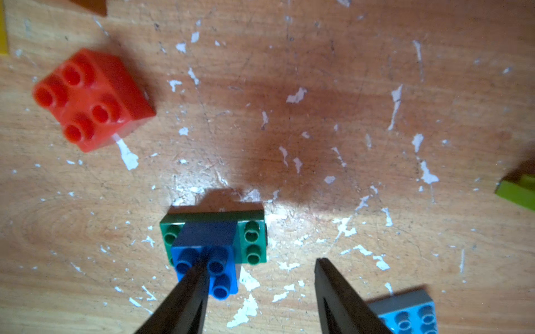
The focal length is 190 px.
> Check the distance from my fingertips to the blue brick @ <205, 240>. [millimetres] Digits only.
33
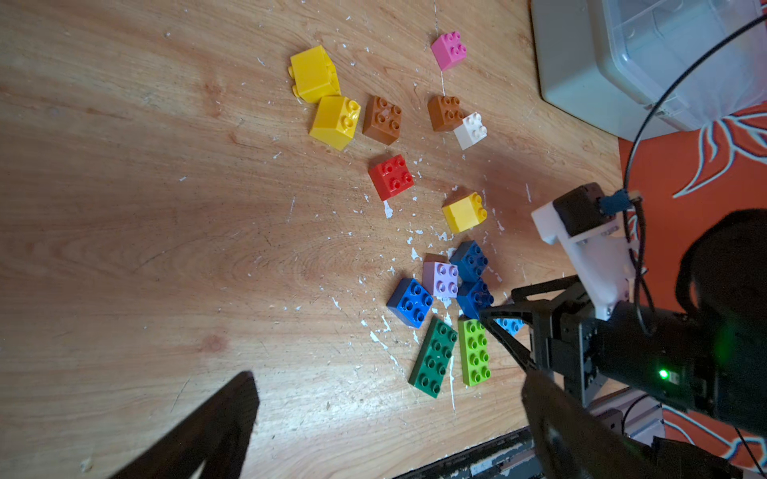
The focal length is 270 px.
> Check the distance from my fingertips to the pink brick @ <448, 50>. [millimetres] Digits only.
352
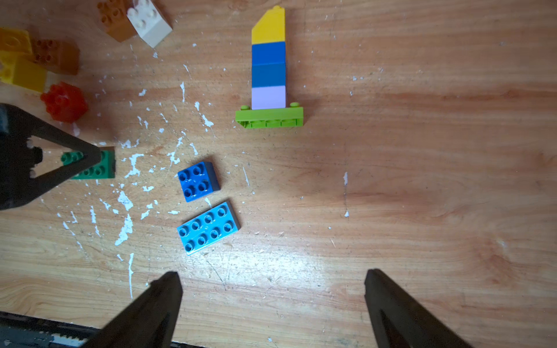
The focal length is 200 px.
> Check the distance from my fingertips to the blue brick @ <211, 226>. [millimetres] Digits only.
131
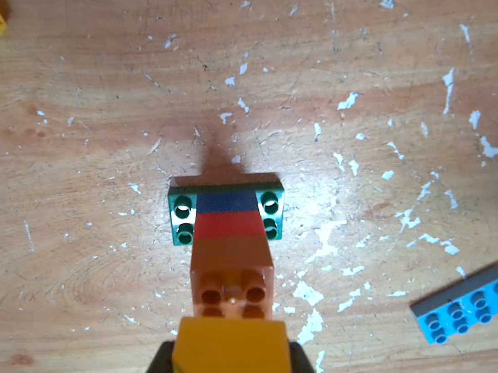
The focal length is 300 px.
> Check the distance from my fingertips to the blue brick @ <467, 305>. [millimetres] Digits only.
203
